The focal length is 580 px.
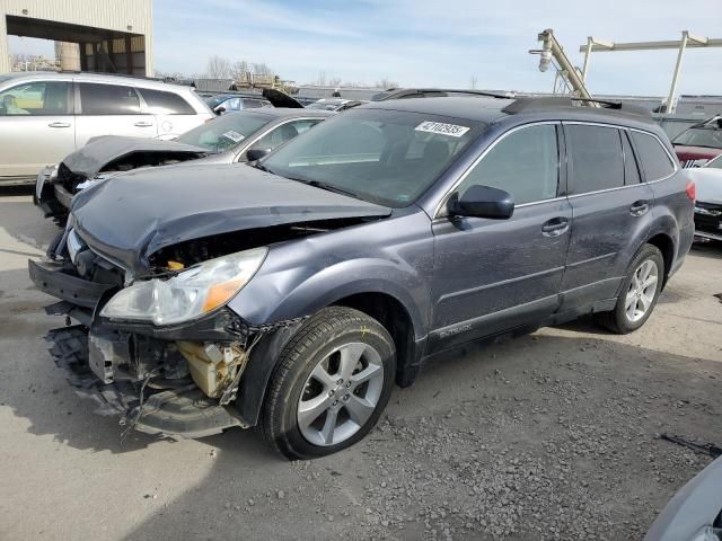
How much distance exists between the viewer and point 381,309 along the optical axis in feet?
10.3

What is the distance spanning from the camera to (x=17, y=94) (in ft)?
26.1

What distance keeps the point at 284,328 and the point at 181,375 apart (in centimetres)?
53

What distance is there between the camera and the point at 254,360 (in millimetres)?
2594

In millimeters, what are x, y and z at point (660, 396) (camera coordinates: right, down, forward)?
(2000, 840, 3867)

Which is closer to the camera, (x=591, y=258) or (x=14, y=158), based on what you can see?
(x=591, y=258)

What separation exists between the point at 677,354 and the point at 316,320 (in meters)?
3.33

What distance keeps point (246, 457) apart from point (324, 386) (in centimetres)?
55

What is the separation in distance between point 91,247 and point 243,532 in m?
1.54

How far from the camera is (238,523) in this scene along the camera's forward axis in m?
2.48

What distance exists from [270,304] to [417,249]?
0.89 metres

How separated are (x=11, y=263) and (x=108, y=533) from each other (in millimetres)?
4053

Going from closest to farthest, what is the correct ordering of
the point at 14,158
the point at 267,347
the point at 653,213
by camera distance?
the point at 267,347 → the point at 653,213 → the point at 14,158

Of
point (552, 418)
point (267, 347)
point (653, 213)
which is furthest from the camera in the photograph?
point (653, 213)

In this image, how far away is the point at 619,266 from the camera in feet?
14.3

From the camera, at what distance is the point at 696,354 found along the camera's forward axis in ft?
15.2

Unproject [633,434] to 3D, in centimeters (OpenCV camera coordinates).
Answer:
(159, 96, 338)

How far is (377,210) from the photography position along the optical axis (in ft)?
9.87

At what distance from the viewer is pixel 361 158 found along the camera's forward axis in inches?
146

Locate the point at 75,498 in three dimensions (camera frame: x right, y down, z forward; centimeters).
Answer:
(-126, 101, 255)

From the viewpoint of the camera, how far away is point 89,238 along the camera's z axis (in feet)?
9.58

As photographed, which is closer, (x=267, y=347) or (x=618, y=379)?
(x=267, y=347)
